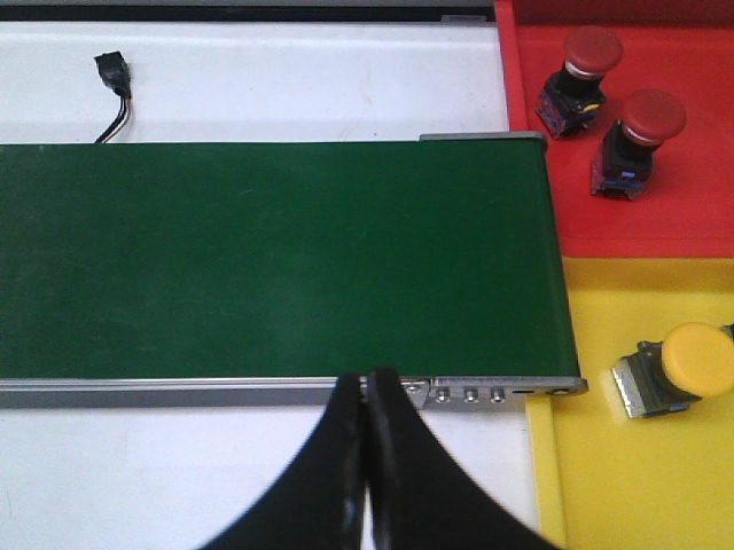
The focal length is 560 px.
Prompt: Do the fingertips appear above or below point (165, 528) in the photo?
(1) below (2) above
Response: (2) above

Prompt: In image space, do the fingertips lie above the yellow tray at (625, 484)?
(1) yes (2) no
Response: (1) yes

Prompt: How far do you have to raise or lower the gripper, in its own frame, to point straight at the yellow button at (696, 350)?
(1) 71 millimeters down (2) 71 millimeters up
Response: (1) 71 millimeters down

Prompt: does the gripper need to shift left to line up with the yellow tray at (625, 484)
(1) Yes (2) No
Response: (2) No

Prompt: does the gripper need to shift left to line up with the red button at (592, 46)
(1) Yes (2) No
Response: (2) No

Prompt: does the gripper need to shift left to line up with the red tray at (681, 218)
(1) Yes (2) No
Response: (2) No

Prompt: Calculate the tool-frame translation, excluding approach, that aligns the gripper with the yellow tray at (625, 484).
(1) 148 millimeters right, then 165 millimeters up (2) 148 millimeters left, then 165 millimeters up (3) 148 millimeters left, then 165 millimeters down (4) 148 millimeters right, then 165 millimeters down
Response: (4) 148 millimeters right, then 165 millimeters down

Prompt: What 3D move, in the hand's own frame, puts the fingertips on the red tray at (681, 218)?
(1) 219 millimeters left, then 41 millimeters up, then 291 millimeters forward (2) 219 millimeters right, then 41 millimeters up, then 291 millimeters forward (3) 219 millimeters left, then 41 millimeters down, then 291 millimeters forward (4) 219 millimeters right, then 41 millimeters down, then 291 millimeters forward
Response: (4) 219 millimeters right, then 41 millimeters down, then 291 millimeters forward

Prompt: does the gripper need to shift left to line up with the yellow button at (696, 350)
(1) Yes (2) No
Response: (2) No

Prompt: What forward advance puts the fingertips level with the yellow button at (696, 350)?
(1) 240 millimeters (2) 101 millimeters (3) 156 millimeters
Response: (3) 156 millimeters

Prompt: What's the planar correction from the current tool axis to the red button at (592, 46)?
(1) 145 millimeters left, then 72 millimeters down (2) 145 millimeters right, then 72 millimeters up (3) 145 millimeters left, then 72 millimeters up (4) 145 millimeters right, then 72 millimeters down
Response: (2) 145 millimeters right, then 72 millimeters up

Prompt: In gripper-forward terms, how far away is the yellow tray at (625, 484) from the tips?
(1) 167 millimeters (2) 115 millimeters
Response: (1) 167 millimeters

